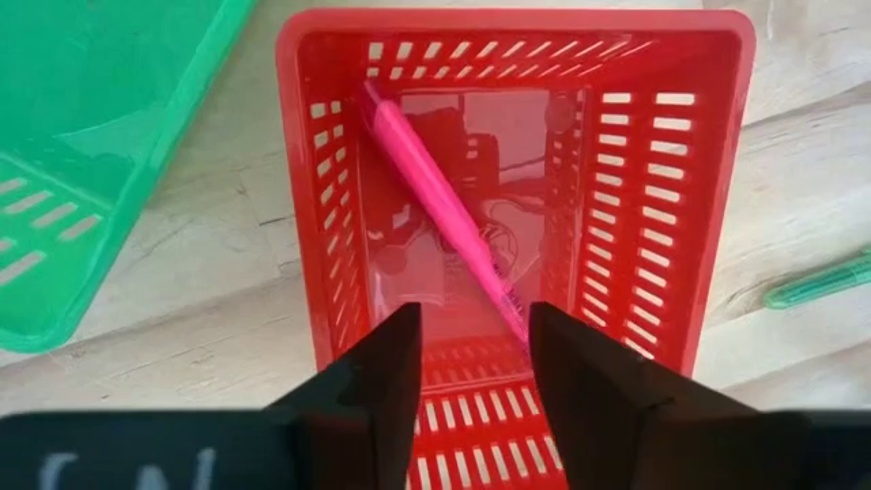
### Is the pink marker on the gripper's line, within 1 cm?
No

### Work out whether, in its camera frame, the gripper shifts up or down to point straight at the green basket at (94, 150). Answer in a sentence.
The gripper should go up.

### How far does the hand have to reach forward to get level with the green basket? Answer in a sentence.
The green basket is 4.2 cm ahead.

### Left/right offset of the green basket with respect to the end effector? Tell me briefly.
Roughly 11.8 cm to the left.

